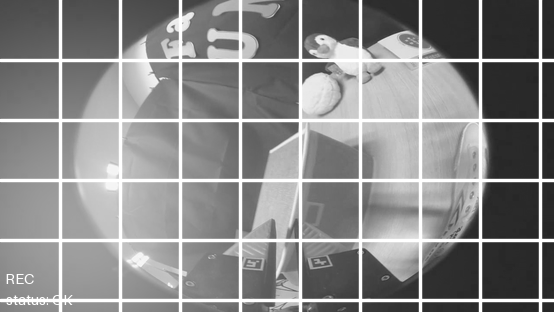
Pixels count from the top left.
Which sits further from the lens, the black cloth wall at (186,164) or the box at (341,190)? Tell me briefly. Probably the black cloth wall.
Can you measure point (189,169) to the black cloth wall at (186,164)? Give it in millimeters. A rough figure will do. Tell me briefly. Roughly 38mm.
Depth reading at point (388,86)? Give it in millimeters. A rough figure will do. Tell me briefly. Roughly 230mm from the viewpoint.
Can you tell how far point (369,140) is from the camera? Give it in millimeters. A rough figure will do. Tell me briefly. Depth: 294mm.
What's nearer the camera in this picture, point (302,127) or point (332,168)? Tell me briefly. The closer one is point (332,168).
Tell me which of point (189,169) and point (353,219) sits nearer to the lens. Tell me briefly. Point (353,219) is closer to the camera.
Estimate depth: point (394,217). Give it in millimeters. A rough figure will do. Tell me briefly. The depth is 183mm.
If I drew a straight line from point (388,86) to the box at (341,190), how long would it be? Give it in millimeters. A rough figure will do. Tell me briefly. Somewhere around 320mm.
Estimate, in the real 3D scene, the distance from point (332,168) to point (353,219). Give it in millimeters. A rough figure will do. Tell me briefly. Straight line: 129mm.
